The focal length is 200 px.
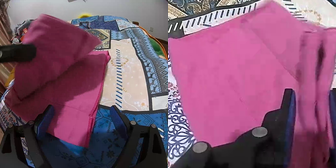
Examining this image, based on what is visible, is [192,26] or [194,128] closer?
[194,128]

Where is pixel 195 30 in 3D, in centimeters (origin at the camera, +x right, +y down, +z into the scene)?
(-9.4, -7.9, 30.0)

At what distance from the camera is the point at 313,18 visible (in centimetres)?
29.0

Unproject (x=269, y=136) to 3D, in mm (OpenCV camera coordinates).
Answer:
(7, 22, 83)

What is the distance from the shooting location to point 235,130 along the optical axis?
18.7 centimetres

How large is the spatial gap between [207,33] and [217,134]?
0.418 ft

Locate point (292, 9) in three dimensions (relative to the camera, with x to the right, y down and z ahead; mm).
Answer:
(68, -128, 318)

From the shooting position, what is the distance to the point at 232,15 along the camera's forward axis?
1.033 feet

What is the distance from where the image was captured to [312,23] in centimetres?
28.6

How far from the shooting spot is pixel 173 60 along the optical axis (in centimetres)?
23.7

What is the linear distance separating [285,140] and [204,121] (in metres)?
0.13

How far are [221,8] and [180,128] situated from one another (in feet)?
0.67

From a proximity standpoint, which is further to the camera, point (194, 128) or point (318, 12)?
point (318, 12)

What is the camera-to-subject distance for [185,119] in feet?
0.68

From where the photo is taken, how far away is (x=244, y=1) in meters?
0.33

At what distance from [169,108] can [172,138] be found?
0.123ft

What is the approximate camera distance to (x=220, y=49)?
0.23 metres

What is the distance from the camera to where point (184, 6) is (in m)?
0.31

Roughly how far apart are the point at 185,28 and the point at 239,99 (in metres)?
0.17

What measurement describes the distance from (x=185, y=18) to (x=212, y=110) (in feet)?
0.58
